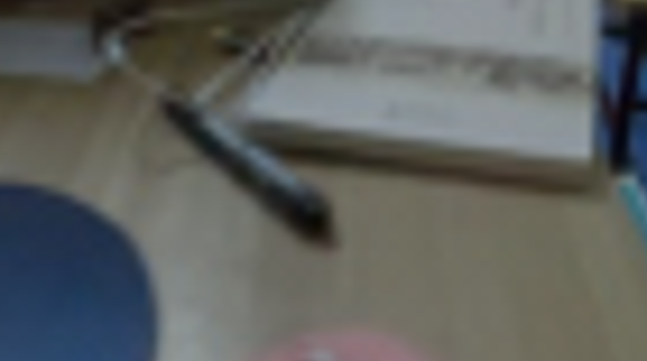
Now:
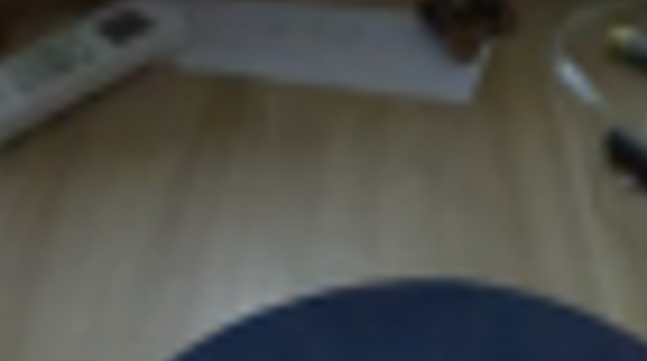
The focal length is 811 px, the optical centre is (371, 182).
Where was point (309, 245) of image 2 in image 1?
out of view
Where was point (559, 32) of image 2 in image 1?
[190, 32]
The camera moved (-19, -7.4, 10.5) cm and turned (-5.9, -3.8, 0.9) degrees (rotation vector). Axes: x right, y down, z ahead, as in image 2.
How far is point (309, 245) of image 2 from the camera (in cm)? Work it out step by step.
In image 1: out of view, so can't triangulate
Depth ≈ 31.9 cm
